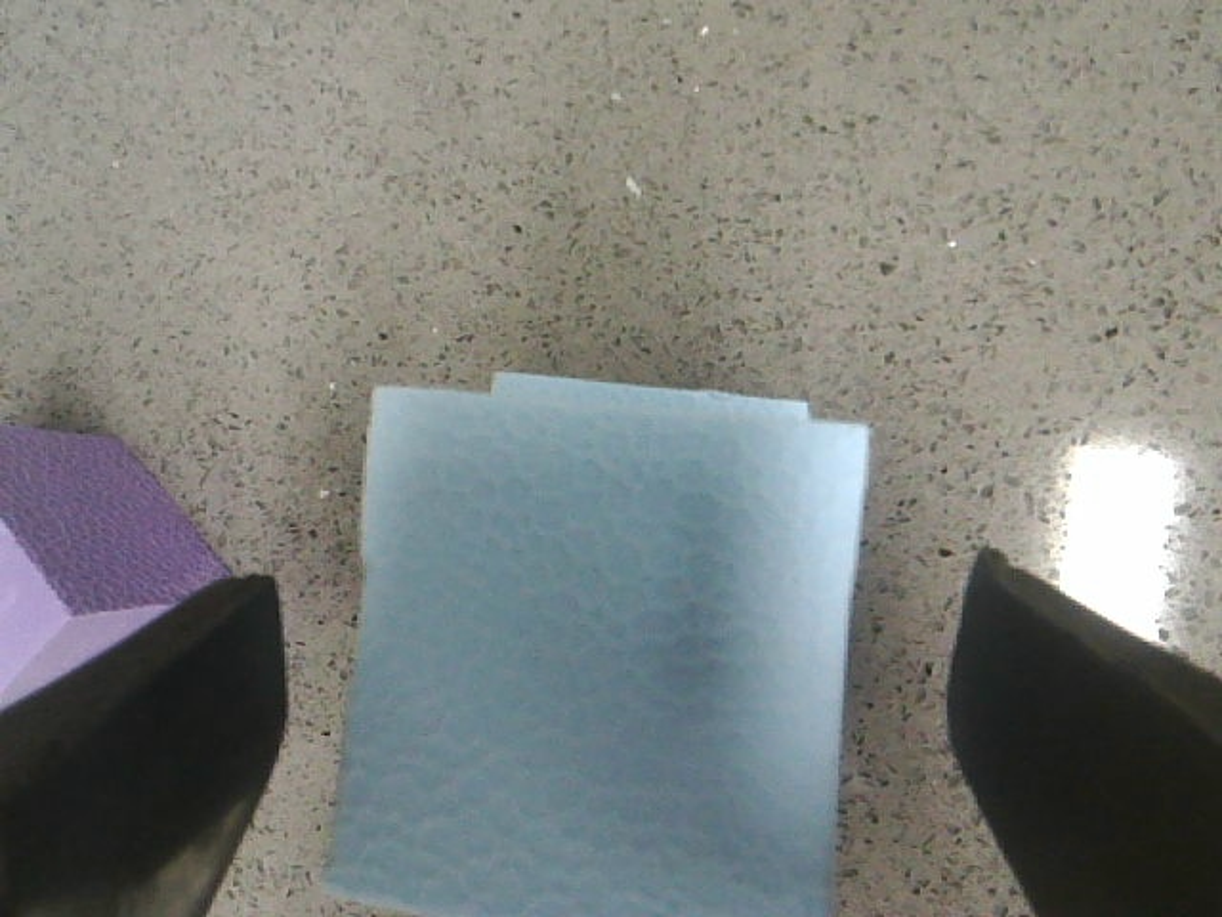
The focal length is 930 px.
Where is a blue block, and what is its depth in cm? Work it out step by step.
Location: (600, 682)
Edges: (359, 644), (840, 682)
Span in the image = sqrt((840 - 359)^2 + (682 - 644)^2) = 482 px
True span: about 5.6 cm
Distance from the camera = focal length * true span / span in the image = 930 * 5.6 / 482 = 10.8 cm
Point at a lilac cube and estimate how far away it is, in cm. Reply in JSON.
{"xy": [100, 553], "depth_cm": 21.5}
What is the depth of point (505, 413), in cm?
11.1
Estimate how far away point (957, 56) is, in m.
0.225
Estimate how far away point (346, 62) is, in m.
0.263
